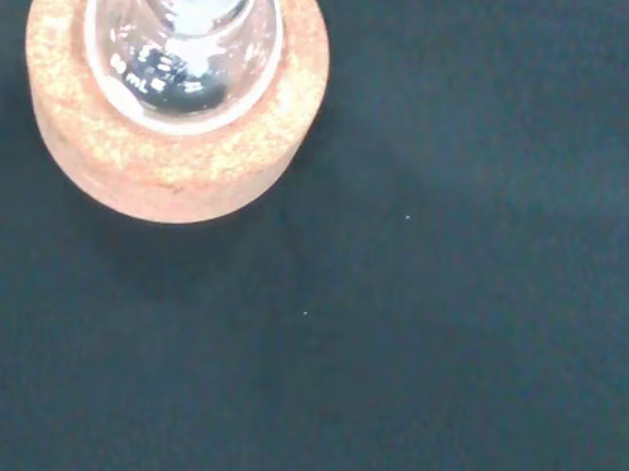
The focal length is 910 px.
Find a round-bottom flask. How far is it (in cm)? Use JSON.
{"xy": [185, 23], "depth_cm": 21.1}
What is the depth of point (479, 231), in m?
0.265
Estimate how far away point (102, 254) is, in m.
0.251
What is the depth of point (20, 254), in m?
0.248
